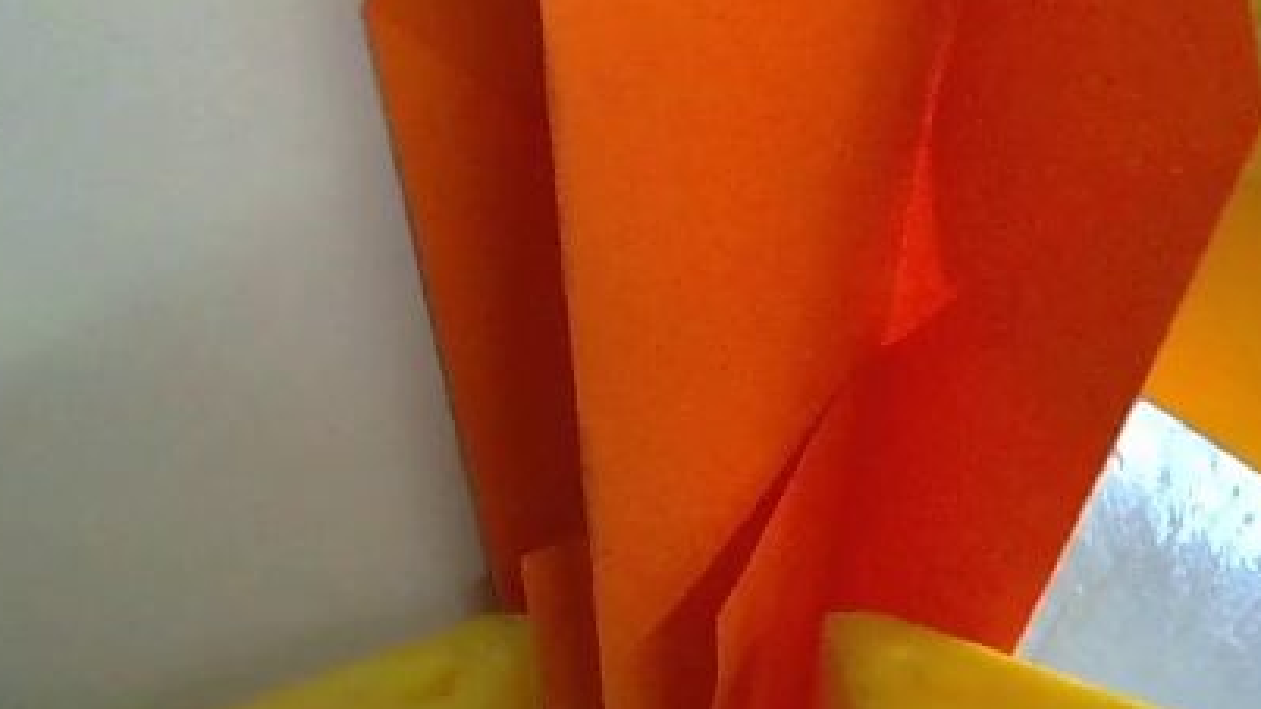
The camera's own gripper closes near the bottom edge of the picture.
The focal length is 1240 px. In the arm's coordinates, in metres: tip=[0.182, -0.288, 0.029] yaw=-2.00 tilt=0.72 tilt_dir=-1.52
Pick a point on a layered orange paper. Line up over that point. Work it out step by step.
Layered orange paper: pixel (814, 32)
Where the gripper would land: (677, 677)
Offset right in the image ≈ 0.008 m
Offset up in the image ≈ 0.048 m
Image right, in the arm's axes = (cos(yaw), sin(yaw)) = (cos(-2.00), sin(-2.00)) = (-0.416, -0.909)
Image up, in the arm's axes = (-sin(yaw), cos(yaw)) = (0.909, -0.416)
Move = offset right × image right + offset up × image up = 0.008 × (-0.416, -0.909) + 0.048 × (0.909, -0.416) = (0.040, -0.027) m
Goal = tip + move = (0.182, -0.288) + (0.040, -0.027) = (0.222, -0.315) m
Distance to move = √(0.040² + (-0.027)²) = 0.048 m
Lined up before the move (within 0.02 m)? 0.048 ≥ 0.02, so no
